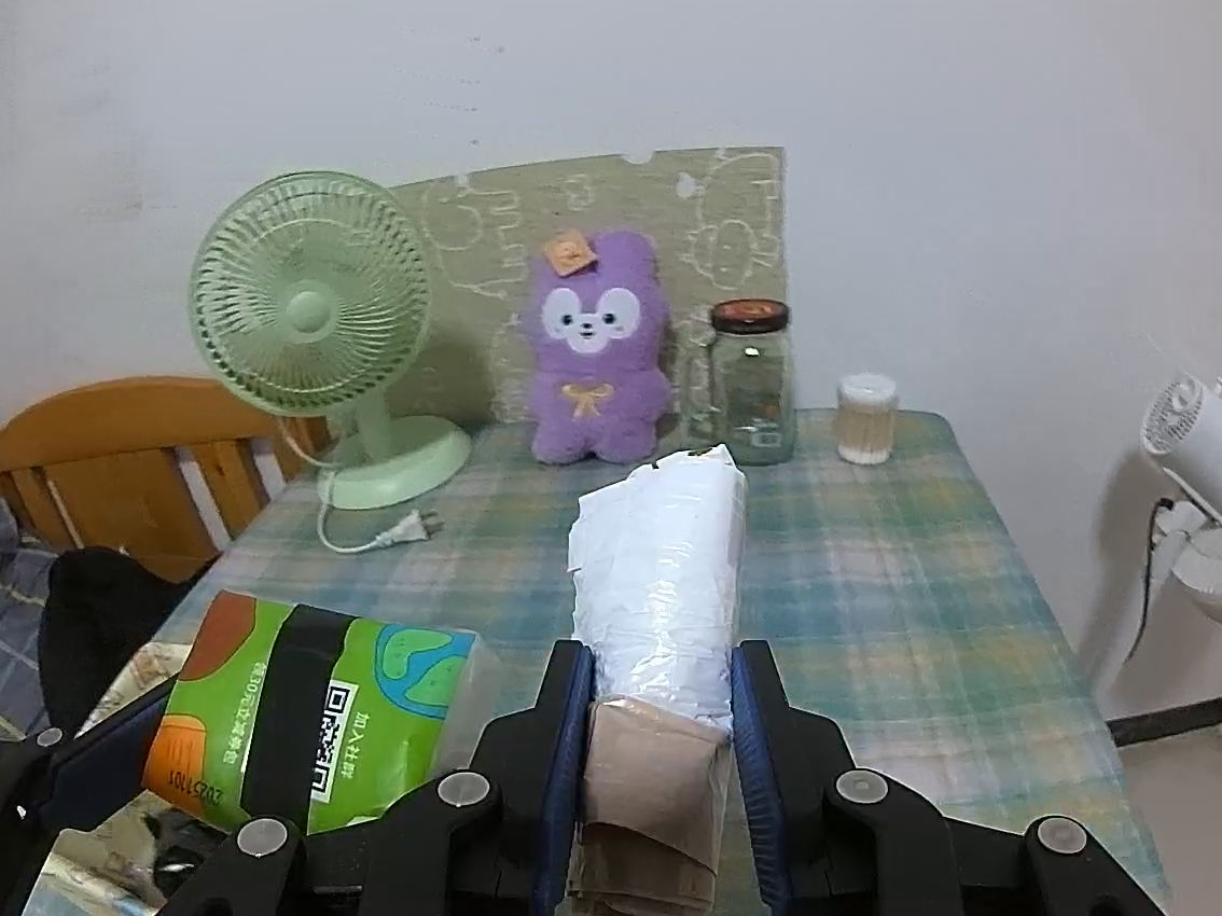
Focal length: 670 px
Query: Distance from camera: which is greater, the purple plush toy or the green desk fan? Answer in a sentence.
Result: Comparing the purple plush toy with the green desk fan, the object at greater depth is the purple plush toy.
